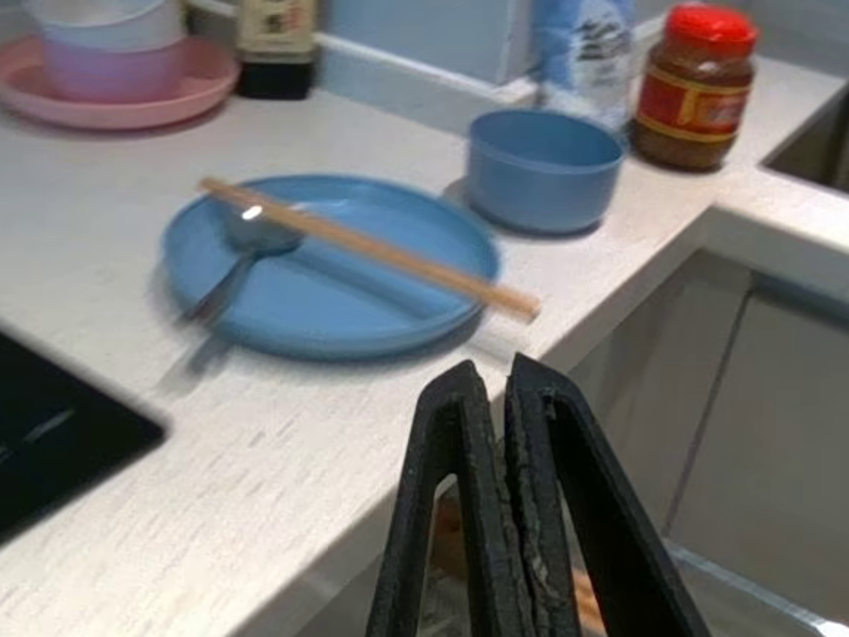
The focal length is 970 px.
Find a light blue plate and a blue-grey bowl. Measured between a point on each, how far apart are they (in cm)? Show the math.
Light blue plate: pixel (348, 303), depth ≈ 57.3 cm
Blue-grey bowl: pixel (542, 170), depth ≈ 63.8 cm
Difference in the image plane ≈ 15.8 cm
Depth difference = 63.8 − 57.3 = 6.5 cm
Distance = √(difference in the image plane² + depth difference²) = √(15.8² + 6.5²) = 17.1 cm
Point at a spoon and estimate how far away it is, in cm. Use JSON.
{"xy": [251, 247], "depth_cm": 60.0}
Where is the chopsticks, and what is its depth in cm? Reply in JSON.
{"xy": [370, 248], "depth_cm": 56.9}
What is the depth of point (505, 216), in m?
0.673
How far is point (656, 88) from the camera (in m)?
0.767
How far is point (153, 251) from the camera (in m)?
0.605
